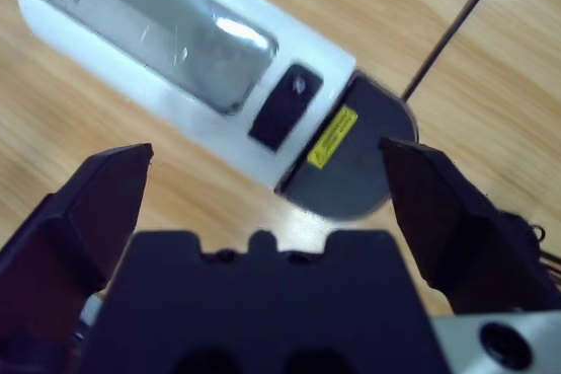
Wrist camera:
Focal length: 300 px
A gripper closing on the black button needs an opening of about 2 centimeters.
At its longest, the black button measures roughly 4 centimeters.
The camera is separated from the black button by 16 centimeters.
